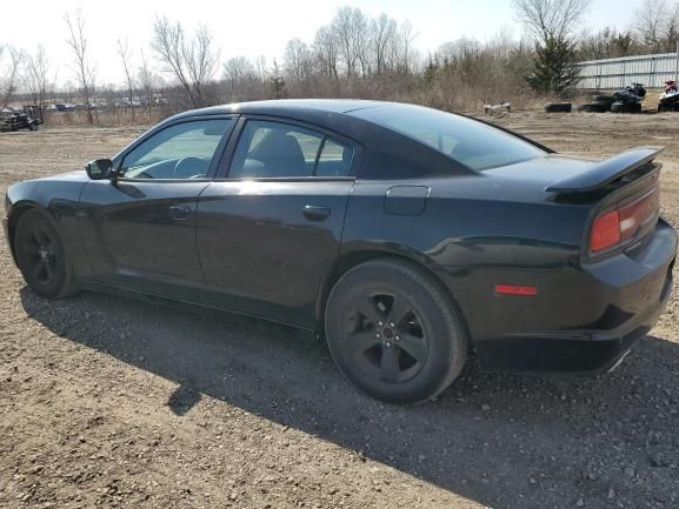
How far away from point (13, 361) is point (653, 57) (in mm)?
38232

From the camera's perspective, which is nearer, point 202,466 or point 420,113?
point 202,466

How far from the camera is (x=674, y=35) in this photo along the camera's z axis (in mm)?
46581

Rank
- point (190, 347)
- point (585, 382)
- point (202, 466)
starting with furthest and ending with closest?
point (190, 347)
point (585, 382)
point (202, 466)

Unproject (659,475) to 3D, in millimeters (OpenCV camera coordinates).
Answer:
(1357, 938, 2437)

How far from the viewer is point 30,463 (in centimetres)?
271

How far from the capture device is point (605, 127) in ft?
57.3

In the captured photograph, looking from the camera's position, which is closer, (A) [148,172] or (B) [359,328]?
(B) [359,328]

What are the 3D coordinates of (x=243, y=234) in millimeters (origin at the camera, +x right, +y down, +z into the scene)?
(-564, -117, 3376)

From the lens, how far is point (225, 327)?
4157 mm

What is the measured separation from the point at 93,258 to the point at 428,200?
2.71 metres

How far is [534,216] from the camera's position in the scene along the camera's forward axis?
2.53 m

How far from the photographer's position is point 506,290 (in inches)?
102

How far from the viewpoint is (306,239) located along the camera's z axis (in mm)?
3140

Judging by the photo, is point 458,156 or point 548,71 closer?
point 458,156

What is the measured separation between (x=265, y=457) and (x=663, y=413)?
77.7 inches

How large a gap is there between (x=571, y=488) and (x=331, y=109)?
232 centimetres

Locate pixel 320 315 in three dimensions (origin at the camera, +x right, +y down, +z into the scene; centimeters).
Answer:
(-11, 35, 325)

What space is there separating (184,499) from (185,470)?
195 mm

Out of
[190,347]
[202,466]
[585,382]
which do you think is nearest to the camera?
[202,466]

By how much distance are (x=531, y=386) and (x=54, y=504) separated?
7.90ft

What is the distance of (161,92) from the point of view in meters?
43.9

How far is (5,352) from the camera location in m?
3.91
